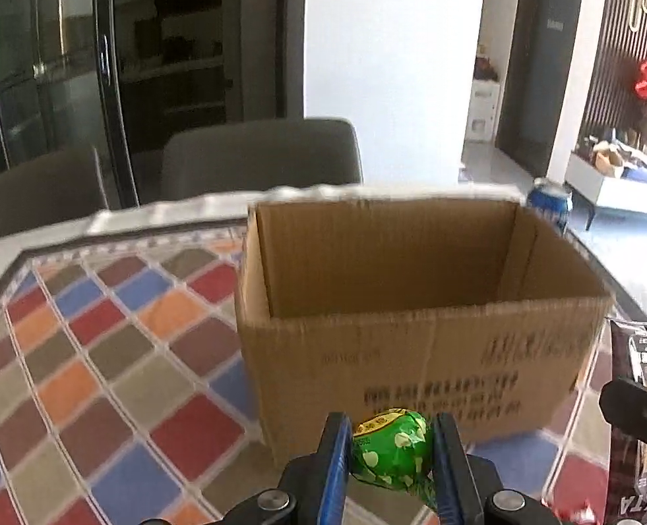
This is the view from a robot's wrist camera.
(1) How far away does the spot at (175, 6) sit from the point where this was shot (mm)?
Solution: 2751 millimeters
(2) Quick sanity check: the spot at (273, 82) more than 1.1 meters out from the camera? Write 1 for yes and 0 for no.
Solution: 1
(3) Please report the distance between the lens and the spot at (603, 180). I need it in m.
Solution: 1.846 meters
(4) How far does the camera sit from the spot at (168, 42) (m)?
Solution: 2.917 meters
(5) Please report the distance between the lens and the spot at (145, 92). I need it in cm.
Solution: 289.8 centimeters
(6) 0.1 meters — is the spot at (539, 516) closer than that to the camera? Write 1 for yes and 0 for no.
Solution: 1
